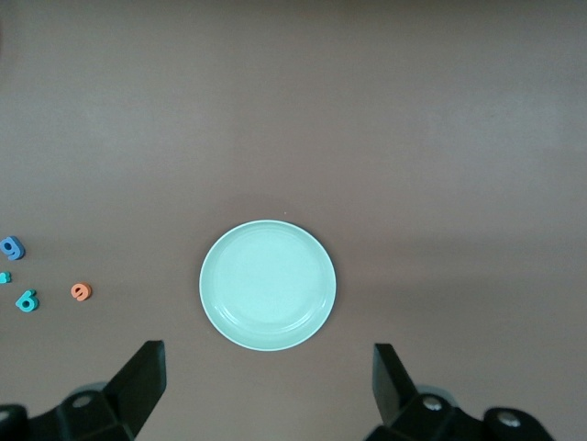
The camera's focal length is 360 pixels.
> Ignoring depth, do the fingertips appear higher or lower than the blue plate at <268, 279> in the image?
The fingertips are lower in the image.
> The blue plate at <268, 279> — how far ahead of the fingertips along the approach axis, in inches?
14.5in ahead.
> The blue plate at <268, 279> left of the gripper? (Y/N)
Y
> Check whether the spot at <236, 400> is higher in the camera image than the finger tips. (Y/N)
N.
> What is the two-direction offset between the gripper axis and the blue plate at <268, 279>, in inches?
It's 1.1in to the left and 2.8in down in the gripper's frame.
